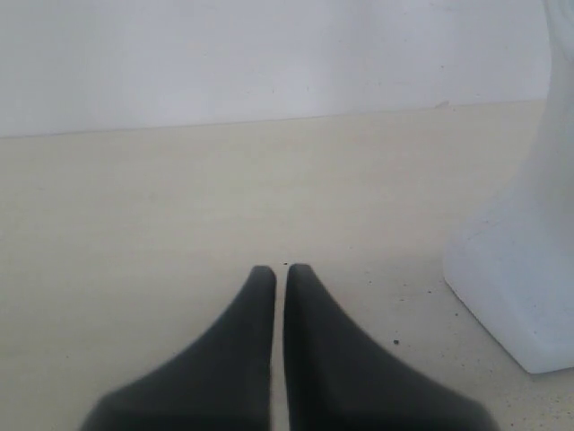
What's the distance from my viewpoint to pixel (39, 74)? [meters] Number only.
0.610
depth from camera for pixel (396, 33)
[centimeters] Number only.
63.9
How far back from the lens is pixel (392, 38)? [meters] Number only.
0.642
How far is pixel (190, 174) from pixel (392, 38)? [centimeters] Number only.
35.1
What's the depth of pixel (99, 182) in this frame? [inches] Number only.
21.4
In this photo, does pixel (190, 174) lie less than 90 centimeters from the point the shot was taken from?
Yes.
